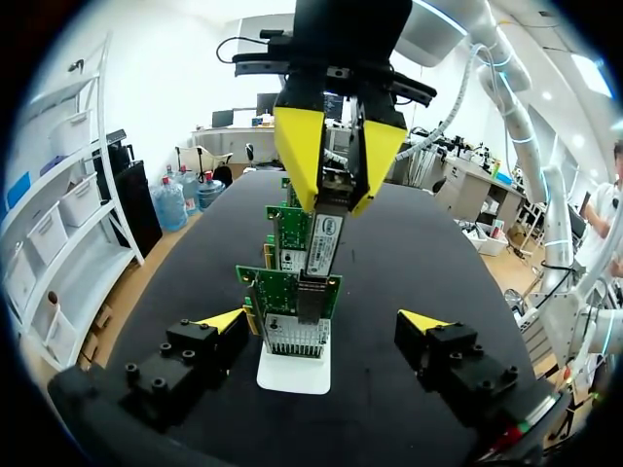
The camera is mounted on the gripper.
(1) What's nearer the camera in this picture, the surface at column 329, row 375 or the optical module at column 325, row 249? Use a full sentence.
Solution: Depth-wise, of the surface at column 329, row 375 and the optical module at column 325, row 249, the nearer is the optical module at column 325, row 249.
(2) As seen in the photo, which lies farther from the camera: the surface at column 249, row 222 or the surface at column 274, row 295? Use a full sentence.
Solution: Of the surface at column 249, row 222 and the surface at column 274, row 295, the one farther from the camera is the surface at column 249, row 222.
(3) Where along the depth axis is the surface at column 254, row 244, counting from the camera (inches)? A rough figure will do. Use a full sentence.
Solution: The surface at column 254, row 244 has a depth from the camera of 14 inches.
